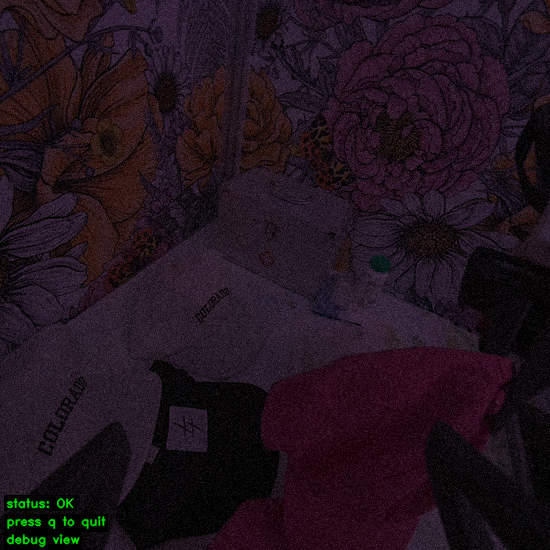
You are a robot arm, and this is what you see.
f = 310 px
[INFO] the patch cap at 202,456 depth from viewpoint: 36 centimetres
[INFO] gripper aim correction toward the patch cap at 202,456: 9 centimetres left, 26 centimetres down
